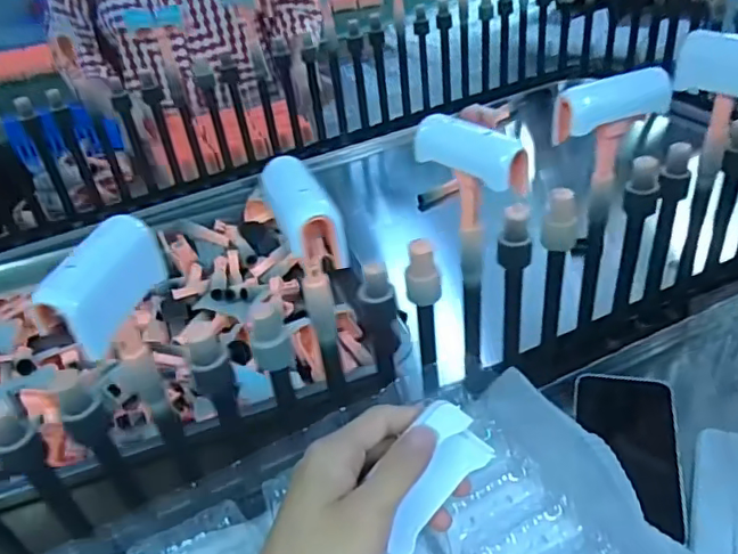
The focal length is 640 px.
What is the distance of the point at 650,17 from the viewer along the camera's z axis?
42.52 inches

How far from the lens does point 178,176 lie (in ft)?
3.18

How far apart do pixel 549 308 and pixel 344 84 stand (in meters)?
0.63

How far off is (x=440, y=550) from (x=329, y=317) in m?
0.16

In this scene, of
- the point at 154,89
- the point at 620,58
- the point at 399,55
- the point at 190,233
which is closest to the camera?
the point at 190,233

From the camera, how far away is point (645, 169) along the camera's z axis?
49.2 cm

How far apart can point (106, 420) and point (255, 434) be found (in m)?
0.10

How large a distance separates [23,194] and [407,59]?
60.7 centimetres

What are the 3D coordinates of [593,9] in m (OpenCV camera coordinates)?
(0.387, -0.457, 1.125)

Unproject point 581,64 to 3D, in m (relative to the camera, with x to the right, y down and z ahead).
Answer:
(0.383, -0.381, 1.172)

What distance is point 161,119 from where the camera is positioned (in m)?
0.92

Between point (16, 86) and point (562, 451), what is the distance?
815mm

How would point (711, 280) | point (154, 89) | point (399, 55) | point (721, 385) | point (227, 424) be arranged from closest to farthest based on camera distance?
1. point (227, 424)
2. point (721, 385)
3. point (711, 280)
4. point (154, 89)
5. point (399, 55)

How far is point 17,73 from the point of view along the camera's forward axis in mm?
859

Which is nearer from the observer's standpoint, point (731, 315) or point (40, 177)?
point (731, 315)

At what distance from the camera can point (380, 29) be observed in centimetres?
100.7

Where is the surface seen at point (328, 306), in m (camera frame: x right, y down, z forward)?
(-0.026, 0.019, 0.411)

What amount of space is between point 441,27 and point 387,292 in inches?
29.51

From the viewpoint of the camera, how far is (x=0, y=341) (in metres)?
0.71

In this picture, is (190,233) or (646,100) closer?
(646,100)

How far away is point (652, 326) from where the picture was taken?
0.61 metres

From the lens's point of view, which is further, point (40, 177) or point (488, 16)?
point (488, 16)

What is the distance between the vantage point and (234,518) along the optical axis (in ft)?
1.22
